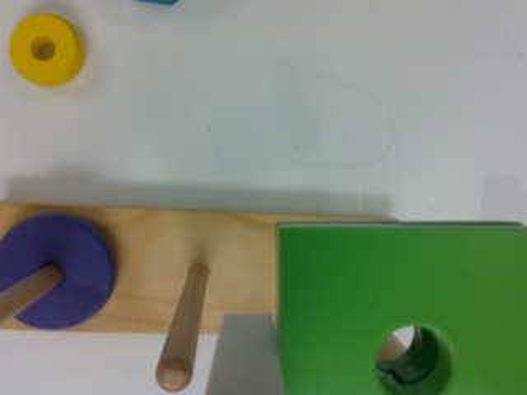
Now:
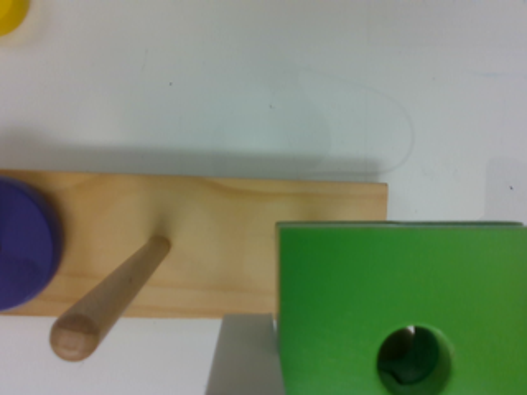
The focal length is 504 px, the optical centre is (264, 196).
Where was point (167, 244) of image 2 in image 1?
[206, 271]
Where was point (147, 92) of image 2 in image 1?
[188, 137]
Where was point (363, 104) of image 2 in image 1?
[375, 148]
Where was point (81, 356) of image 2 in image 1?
[180, 388]
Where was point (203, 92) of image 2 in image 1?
[236, 137]
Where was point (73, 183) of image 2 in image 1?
[126, 218]
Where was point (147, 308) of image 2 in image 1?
hidden
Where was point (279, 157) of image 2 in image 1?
[301, 193]
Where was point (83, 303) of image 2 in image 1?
[174, 344]
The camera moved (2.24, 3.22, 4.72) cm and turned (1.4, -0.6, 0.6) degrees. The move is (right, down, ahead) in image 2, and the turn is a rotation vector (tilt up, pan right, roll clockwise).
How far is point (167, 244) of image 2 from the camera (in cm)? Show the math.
Same point in image 1: (206, 271)
Lens distortion: small
With the camera's turn undone = (206, 271) rotated by (-1.4, 0.6, -0.6) degrees = (212, 284)
Disparity in x = 212 − 167 = 45 px
Pixels from centre = 212 − 264 = -52 px
Depth = (focal length × move right − pixels from centre × move ahead) ÷ disparity = (504 × 2.24 − (-52) × 4.72) ÷ 45 = (1128.96 − (-245.44)) ÷ 45 = 1374.4 ÷ 45 = 30.5 cm
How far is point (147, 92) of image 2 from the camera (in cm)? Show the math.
Same point in image 1: (188, 137)
Lens distortion: small
With the camera's turn undone = (188, 137) rotated by (-1.4, 0.6, -0.6) degrees = (193, 150)
Disparity in y = 150 − 92 = 58 px
Pixels from centre = 150 − 196 = -46 px
Depth = (focal length × move down − pixels from centre × move ahead) ÷ disparity = (504 × 3.22 − (-46) × 4.72) ÷ 58 = (1622.88 − (-217.12)) ÷ 58 = 1840 ÷ 58 = 31.7 cm
